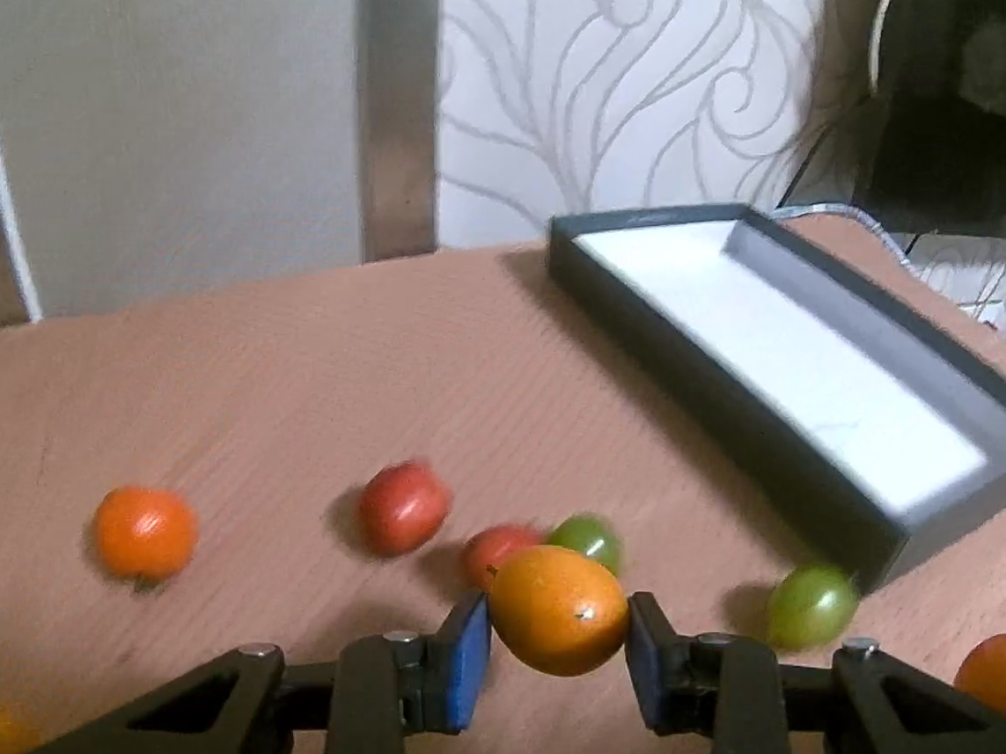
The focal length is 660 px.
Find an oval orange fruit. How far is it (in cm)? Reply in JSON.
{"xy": [556, 621], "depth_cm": 13.9}
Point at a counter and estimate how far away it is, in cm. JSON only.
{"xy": [251, 396], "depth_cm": 31.4}
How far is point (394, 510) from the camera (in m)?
0.231
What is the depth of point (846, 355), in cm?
39.4
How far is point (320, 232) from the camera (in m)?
0.458
